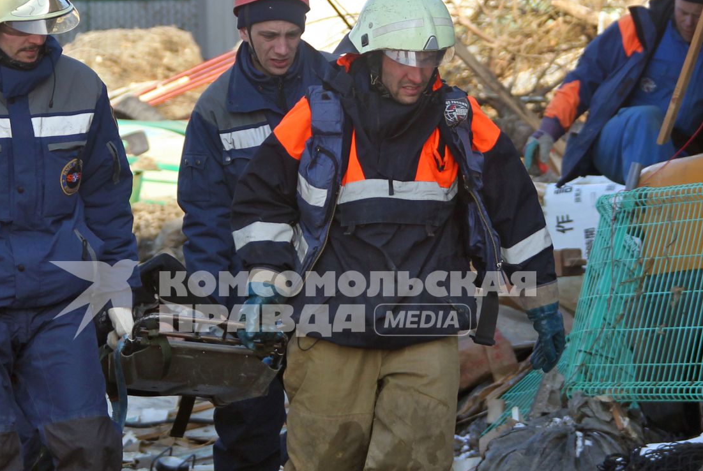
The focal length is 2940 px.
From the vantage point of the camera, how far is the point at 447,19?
8.94m

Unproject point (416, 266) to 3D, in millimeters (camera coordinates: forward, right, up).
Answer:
(8881, 197, -94)

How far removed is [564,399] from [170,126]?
12.7 meters

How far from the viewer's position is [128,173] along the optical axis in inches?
375

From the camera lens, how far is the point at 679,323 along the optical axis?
499 inches

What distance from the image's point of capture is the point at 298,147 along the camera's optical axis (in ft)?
29.1

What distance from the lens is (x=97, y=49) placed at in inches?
1236

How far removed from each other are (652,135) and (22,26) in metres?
6.76

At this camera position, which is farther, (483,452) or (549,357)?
(483,452)

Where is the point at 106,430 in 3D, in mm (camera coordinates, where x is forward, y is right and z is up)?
(8726, -728, -580)

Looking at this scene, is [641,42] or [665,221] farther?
[641,42]

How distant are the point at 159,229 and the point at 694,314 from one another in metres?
11.3

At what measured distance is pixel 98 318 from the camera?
927 cm

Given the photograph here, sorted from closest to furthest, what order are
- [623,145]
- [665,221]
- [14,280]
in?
[14,280] → [665,221] → [623,145]

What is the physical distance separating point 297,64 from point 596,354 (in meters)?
2.63

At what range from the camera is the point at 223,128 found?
1082 cm

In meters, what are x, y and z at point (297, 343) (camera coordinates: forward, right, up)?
(9.02, -0.17, -0.33)

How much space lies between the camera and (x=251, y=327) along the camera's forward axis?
29.3ft

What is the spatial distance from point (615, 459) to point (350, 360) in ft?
11.4

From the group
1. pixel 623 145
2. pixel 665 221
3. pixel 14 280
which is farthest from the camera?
pixel 623 145

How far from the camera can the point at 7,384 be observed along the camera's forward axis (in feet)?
28.6

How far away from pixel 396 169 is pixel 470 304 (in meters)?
0.52

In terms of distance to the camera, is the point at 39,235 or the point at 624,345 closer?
the point at 39,235
